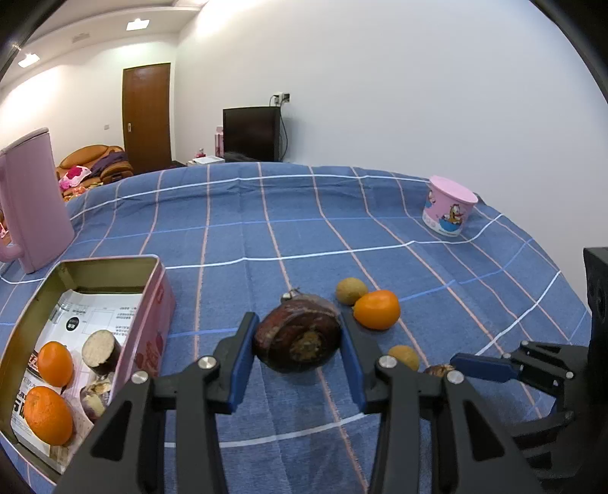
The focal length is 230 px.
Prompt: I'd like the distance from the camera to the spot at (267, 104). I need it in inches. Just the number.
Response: 60.7

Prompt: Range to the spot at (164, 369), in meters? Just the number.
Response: 0.139

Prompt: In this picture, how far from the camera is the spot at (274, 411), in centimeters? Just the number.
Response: 12.6

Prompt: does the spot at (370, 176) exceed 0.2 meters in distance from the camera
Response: yes

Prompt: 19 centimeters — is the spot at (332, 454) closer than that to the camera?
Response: yes

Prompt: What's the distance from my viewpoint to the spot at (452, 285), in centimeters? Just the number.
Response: 23.3

